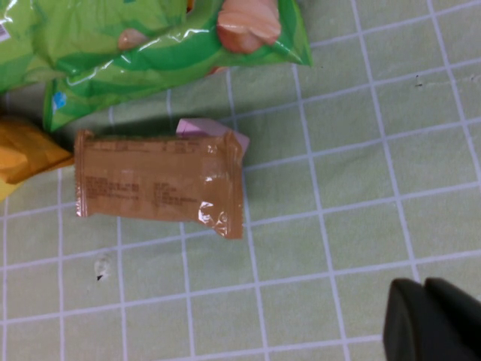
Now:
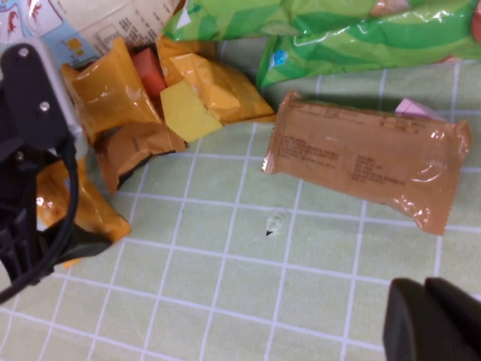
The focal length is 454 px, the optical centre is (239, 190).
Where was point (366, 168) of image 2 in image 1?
[163, 193]
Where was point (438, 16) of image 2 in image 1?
[188, 35]
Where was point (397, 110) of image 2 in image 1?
[178, 132]
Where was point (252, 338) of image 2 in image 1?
out of view
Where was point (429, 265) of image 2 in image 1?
[247, 263]
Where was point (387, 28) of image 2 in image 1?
[148, 54]
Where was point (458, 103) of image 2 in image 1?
[236, 108]
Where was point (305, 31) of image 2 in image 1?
[74, 71]
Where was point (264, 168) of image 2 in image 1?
[79, 213]
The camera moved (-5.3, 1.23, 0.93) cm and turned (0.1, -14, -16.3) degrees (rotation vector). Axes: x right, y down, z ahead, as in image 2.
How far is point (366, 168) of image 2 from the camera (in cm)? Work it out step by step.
Same point in image 1: (163, 193)
Lens distortion: small
With the camera's turn undone = (163, 193) rotated by (-0.1, 14, 16.3) degrees = (275, 188)
Parallax in x = 275 − 366 = -91 px
Pixels from centre = 275 − 239 = 36 px
Depth = (focal length × move right − pixels from centre × move ahead) ÷ parallax = (454 × (-5.3) − 36 × 0.93) ÷ (-91) = (-2406.2 − 33.48) ÷ (-91) = -2439.68 ÷ (-91) = 26.8 cm
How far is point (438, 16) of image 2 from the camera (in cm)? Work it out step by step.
Same point in image 1: (188, 35)
Lens distortion: small
With the camera's turn undone = (188, 35) rotated by (-0.1, 14, 16.3) degrees = (344, 41)
Parallax in x = 344 − 438 = -94 px
Pixels from centre = 344 − 239 = 105 px
Depth = (focal length × move right − pixels from centre × move ahead) ÷ parallax = (454 × (-5.3) − 105 × 0.93) ÷ (-94) = (-2406.2 − 97.65) ÷ (-94) = -2503.85 ÷ (-94) = 26.6 cm
